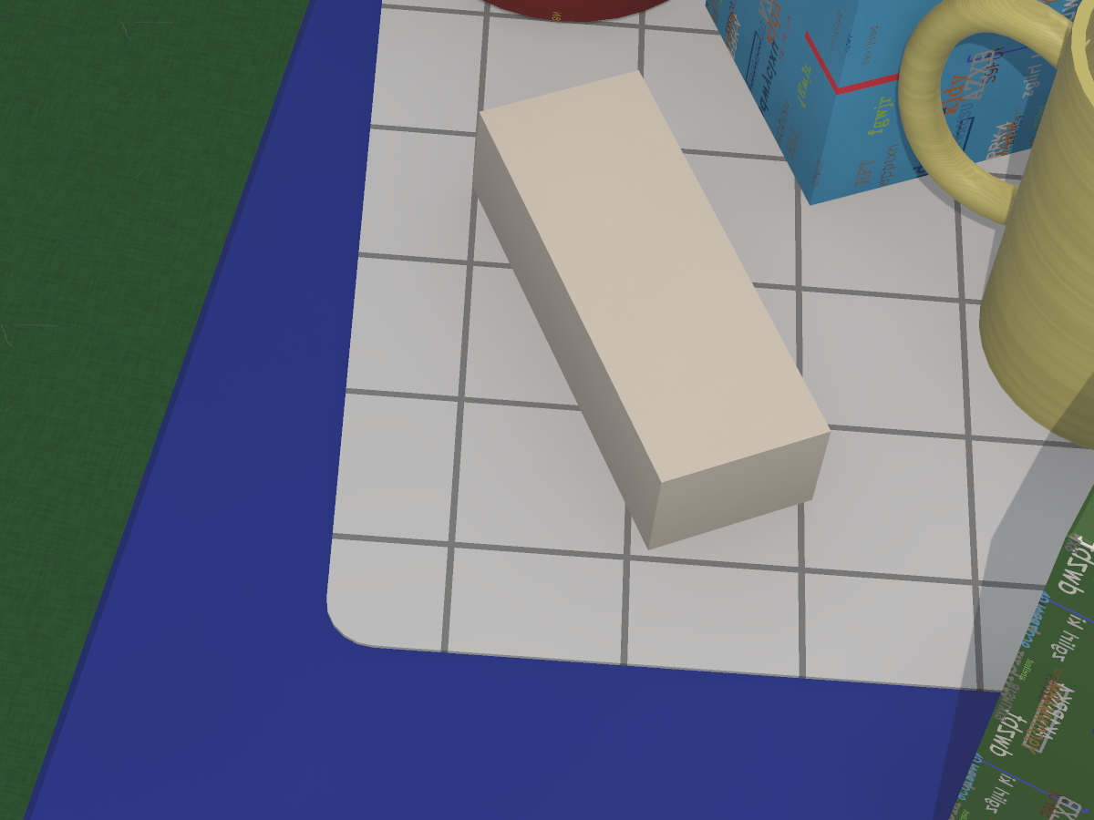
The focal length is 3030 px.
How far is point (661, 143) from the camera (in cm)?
71.9
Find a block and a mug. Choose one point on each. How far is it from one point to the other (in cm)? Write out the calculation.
Block: at (647, 310), depth: about 69.1 cm
Mug: at (1036, 214), depth: about 67.9 cm
Offset across the image: about 8.9 cm
Depth offset = 69.1 - 67.9 = 1.2 cm
Distance = sqrt(offset across the image^2 + depth offset^2) = sqrt(8.9^2 + 1.2^2) = 9.0 cm
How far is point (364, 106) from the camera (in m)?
0.756
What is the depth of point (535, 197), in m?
0.707
